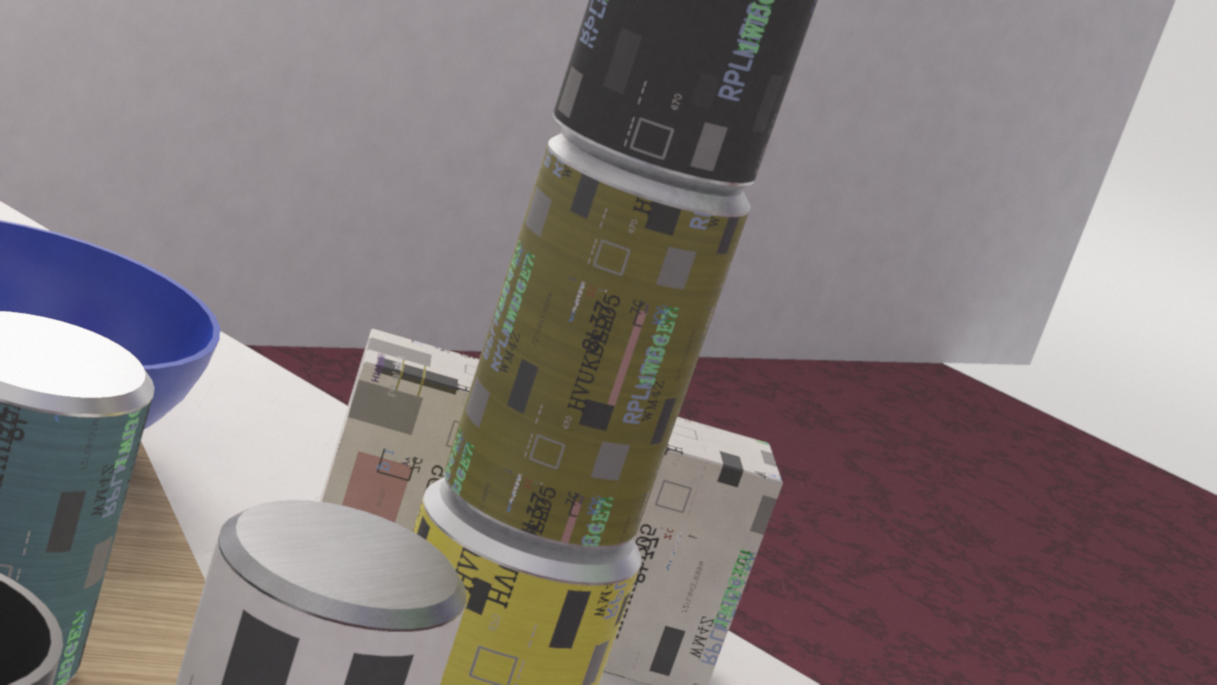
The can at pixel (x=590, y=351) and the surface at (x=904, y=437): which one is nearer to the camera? can at pixel (x=590, y=351)
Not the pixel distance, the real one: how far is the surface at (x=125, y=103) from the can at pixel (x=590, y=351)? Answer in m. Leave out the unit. 2.94
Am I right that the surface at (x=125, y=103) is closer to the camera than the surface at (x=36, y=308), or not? no
